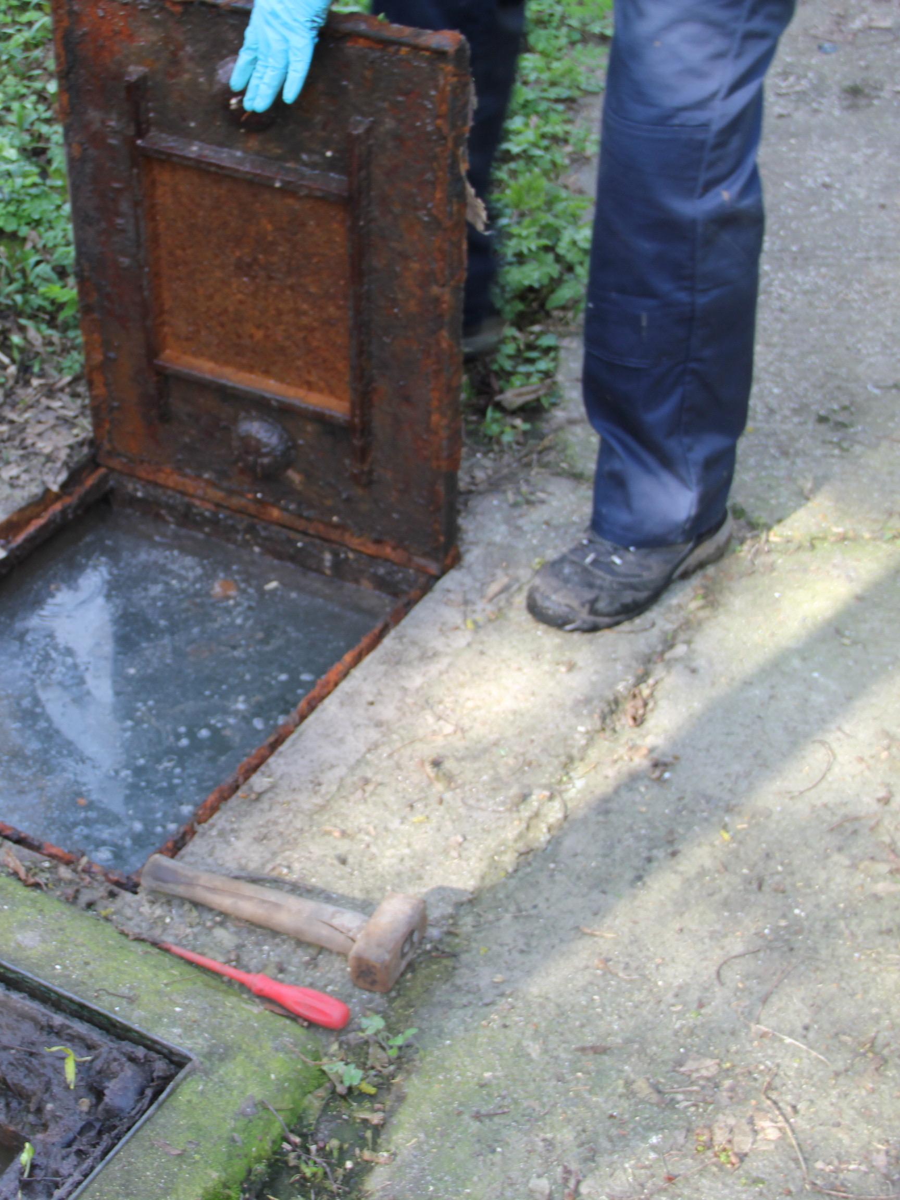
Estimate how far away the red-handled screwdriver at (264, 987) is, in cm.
198.9
